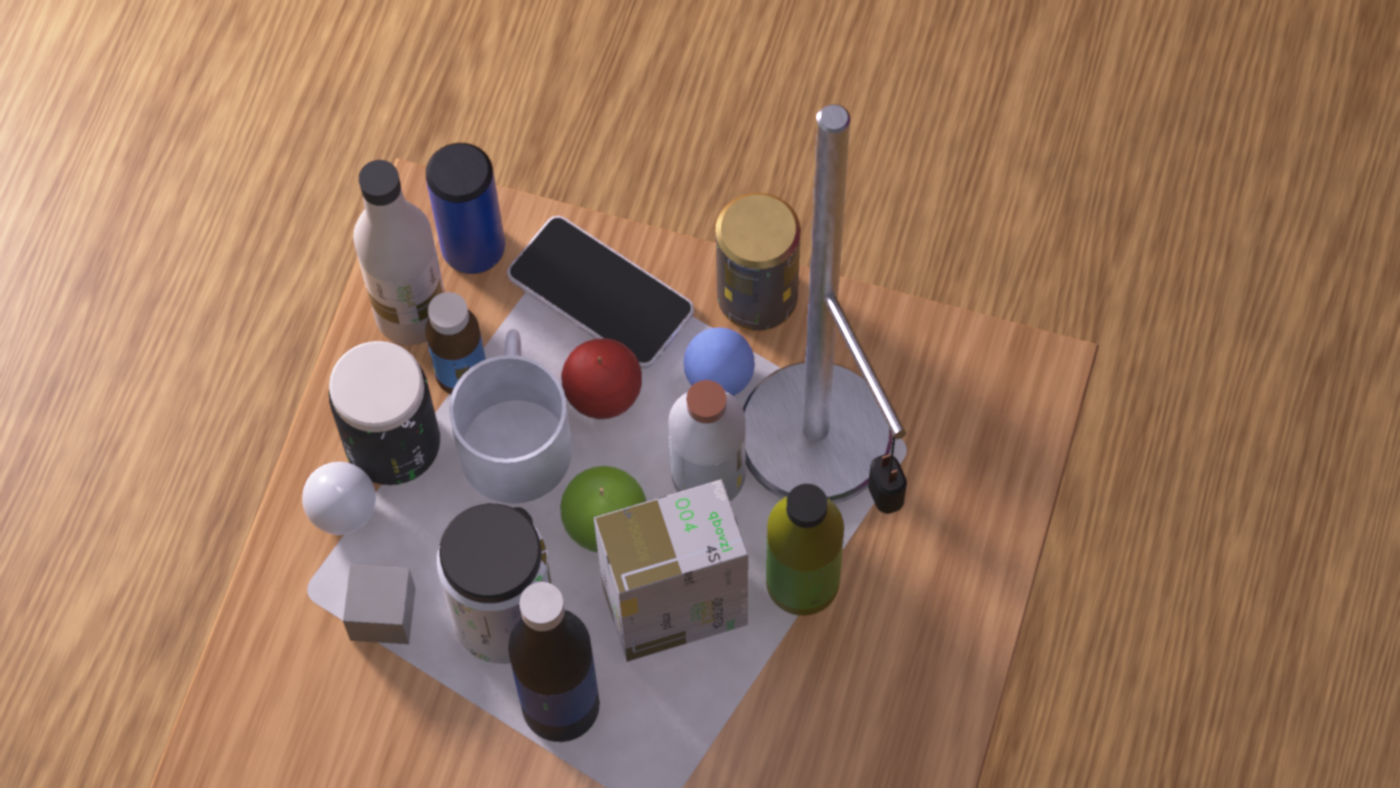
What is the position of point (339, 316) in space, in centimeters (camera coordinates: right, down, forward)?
(-29.3, -6.3, 234.6)

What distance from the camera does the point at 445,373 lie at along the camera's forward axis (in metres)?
2.28

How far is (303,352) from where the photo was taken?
301.8cm

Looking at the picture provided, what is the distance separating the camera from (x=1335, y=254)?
304.7 centimetres

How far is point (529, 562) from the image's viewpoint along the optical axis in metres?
2.10

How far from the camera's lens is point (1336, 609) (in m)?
2.89

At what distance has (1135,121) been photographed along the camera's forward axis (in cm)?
311.5

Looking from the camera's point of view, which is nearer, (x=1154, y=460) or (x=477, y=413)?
(x=477, y=413)

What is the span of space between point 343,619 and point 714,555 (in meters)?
0.30

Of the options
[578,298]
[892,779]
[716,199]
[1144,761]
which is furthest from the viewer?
[716,199]

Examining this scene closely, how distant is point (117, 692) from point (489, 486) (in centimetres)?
77.6

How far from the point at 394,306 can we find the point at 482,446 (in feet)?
0.43

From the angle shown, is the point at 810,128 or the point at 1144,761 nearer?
the point at 1144,761

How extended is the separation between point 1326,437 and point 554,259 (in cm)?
98.7

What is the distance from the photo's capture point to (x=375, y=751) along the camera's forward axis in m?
2.20

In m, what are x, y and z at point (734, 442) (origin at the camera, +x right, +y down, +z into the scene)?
(0.026, 0.037, 2.180)

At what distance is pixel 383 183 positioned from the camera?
2133mm

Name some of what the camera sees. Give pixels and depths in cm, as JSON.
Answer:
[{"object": "mug", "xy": [511, 426], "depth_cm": 229.9}, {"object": "bottle", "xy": [553, 666], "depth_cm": 205.6}]
